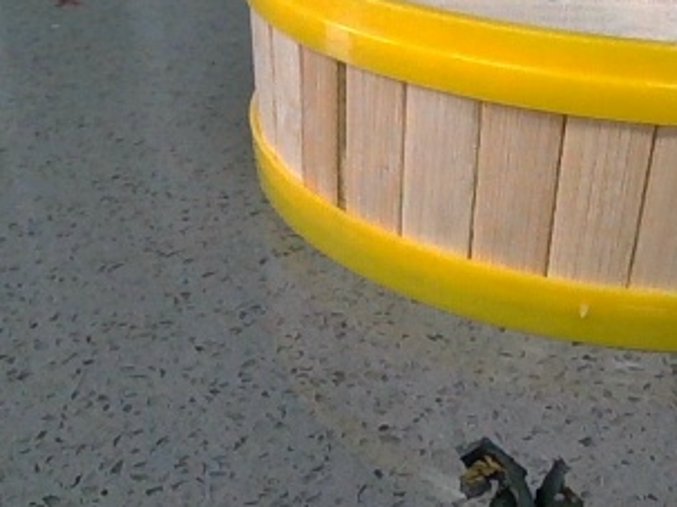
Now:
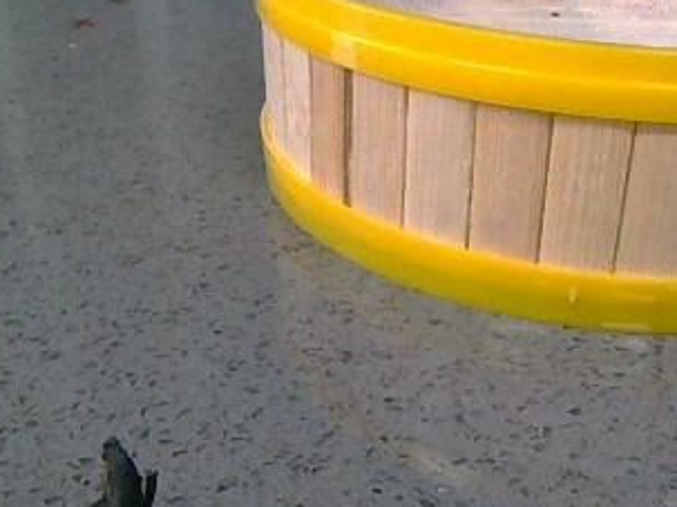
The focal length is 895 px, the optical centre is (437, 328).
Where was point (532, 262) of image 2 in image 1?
[540, 274]
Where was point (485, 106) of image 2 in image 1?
[490, 105]
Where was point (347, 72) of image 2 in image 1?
[340, 65]
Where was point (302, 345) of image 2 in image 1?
[291, 363]
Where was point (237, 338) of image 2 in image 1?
[220, 356]
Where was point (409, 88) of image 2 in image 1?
[408, 84]
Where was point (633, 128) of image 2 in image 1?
[653, 132]
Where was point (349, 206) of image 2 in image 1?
[343, 209]
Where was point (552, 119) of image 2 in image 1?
[565, 121]
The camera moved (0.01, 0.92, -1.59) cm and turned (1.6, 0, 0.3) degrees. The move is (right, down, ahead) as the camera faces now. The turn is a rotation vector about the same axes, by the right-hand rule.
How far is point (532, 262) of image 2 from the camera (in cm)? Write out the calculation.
In image 1: (540, 274)
Lens distortion: small
Corrected for the turn = (540, 274) rotated by (-1.6, 0, -0.3) degrees = (540, 299)
Shift in y = 299 - 262 = 37 px
Pixels from centre = 299 - 328 = -29 px
Depth = (focal length × move down - pixels from centre × move ahead) / shift = (895 × 0.92 - (-29) × (-1.59)) / 37 = (823.4 - 46.11) / 37 = 777.29 / 37 = 21.0 cm
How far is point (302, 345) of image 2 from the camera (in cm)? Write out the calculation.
In image 1: (291, 363)
Lens distortion: small
Corrected for the turn = (291, 363) rotated by (-1.6, 0, -0.3) degrees = (291, 389)
Shift in y = 389 - 345 = 44 px
Pixels from centre = 389 - 328 = 61 px
Depth = (focal length × move down - pixels from centre × move ahead) / shift = (895 × 0.92 - 61 × (-1.59)) / 44 = (823.4 - (-96.99)) / 44 = 920.39 / 44 = 20.9 cm
